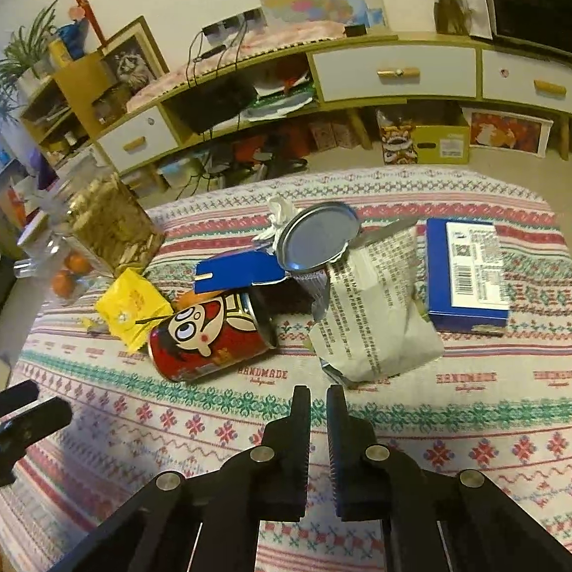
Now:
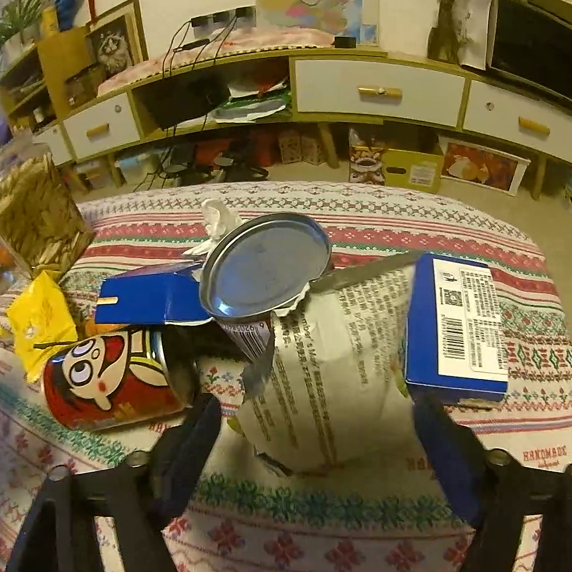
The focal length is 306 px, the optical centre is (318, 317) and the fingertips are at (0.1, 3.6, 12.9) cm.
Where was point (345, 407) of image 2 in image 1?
[380, 323]
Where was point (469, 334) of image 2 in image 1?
[476, 276]
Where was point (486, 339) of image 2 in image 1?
[490, 279]
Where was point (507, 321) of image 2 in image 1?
[515, 268]
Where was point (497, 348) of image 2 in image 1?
[499, 285]
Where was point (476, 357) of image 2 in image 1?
[482, 293]
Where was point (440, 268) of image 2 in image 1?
[452, 229]
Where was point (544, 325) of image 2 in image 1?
[552, 270]
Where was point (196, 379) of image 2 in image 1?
[274, 331]
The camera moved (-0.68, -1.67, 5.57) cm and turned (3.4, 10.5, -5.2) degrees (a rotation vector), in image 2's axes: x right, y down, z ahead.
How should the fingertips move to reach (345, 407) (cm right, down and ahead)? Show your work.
Match in image 1: (380, 323)
Lens distortion: small
With the camera's turn undone = (380, 323) rotated by (-3.4, -10.5, 5.2) degrees = (322, 344)
Shift in y = 344 - 407 = -63 px
Pixels from centre = 344 - 317 = 27 px
Depth = (focal length * move down - pixels from centre * move ahead) / shift = (306 * (-1.67) - 27 * 5.57) / (-63) = (-511.02 - 150.39) / (-63) = -661.41 / (-63) = 10.5 cm
Right of the camera = (x - centre x) * depth / focal length = (345 - 318) * 10.5 / 306 = 0.9 cm
Down from the camera = (y - centre y) * depth / focal length = (407 - 317) * 10.5 / 306 = 3.1 cm
Offset = (right, down, depth) - fingertips = (0.9, 3.1, 10.5) - (0.1, 3.6, 12.9) = (0.8, -0.5, -2.4) cm
Between the fingers? maybe
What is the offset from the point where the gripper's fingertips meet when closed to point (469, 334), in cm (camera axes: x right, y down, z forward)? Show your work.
Match in image 1: (476, 276)
Lens distortion: too large to triangulate
Estimated depth ≈ 14.4 cm
Right of the camera ≈ 7.8 cm
Down from the camera ≈ 0.9 cm
Offset = (right, down, depth) - fingertips = (7.8, 0.9, 14.4) - (0.1, 3.6, 12.9) = (7.7, -2.7, 1.5) cm
Between the fingers? no
